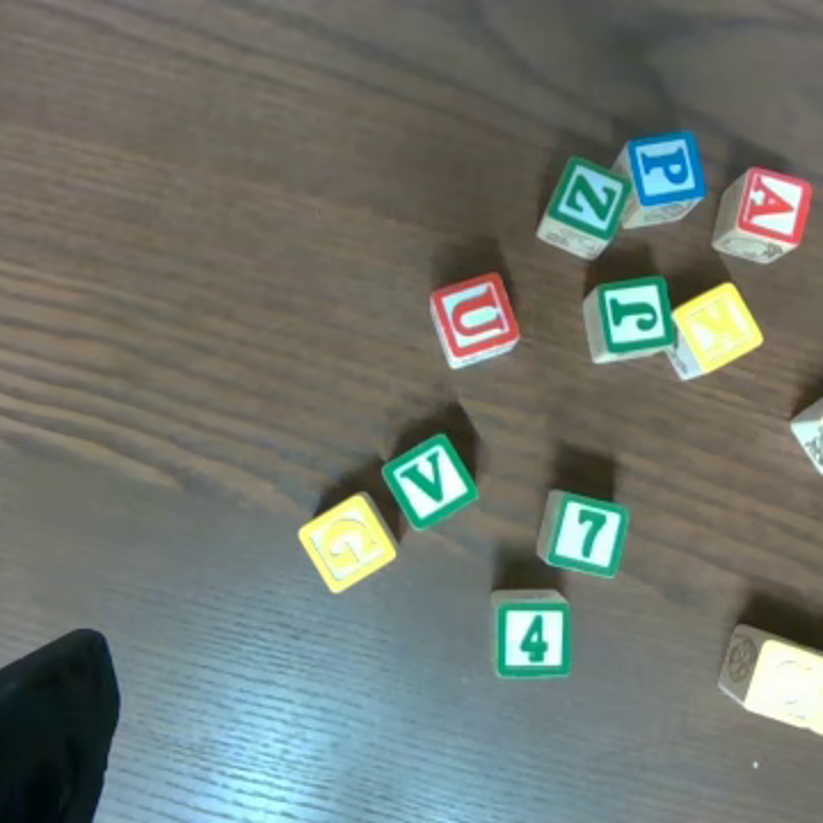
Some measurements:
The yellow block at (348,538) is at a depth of 30.0cm.
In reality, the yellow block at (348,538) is 3.2cm wide.
